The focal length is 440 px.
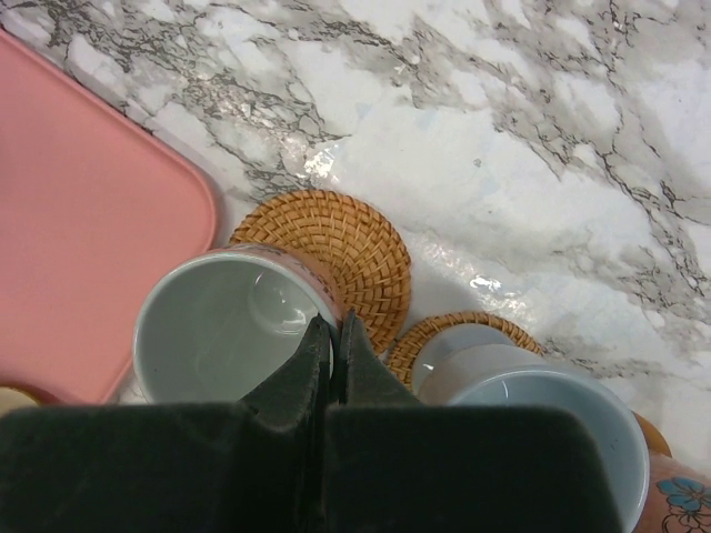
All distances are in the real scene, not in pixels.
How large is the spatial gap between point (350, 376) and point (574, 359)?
0.687ft

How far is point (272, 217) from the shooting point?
23.9cm

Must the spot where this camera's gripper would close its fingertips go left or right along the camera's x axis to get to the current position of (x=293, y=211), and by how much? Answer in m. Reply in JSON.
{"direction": "left", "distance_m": 0.029}

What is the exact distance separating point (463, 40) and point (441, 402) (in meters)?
0.187

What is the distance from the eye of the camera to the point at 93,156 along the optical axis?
0.780 ft

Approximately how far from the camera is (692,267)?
246mm

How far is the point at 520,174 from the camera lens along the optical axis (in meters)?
0.240

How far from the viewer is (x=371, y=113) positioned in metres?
0.237

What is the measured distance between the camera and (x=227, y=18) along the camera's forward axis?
0.755 feet

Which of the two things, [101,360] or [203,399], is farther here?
[101,360]

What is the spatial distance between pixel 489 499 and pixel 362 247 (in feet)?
0.699

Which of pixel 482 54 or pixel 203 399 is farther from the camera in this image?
pixel 482 54

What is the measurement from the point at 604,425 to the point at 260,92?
225mm

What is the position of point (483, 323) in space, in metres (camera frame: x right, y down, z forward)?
(0.071, 0.031, 0.248)

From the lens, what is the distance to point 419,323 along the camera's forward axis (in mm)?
249

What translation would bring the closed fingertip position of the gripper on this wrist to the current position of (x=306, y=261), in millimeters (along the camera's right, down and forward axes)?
(-13, -22, 9)

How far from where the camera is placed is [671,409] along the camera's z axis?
258 millimetres

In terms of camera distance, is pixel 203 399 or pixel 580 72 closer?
pixel 203 399

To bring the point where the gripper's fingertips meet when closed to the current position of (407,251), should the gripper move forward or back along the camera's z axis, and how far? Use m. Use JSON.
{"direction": "forward", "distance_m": 0.095}

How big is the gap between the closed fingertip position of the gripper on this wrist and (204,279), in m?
0.052

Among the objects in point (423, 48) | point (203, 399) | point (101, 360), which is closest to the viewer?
point (203, 399)

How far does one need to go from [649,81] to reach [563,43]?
5.1cm

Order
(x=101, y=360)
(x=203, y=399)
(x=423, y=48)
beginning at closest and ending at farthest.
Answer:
1. (x=203, y=399)
2. (x=423, y=48)
3. (x=101, y=360)

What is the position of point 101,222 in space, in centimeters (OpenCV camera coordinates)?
(-14.4, -2.6, 24.3)

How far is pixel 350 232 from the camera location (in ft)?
0.787

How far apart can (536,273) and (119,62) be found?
0.258m

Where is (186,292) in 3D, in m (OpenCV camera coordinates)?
(-0.059, 0.008, 0.149)
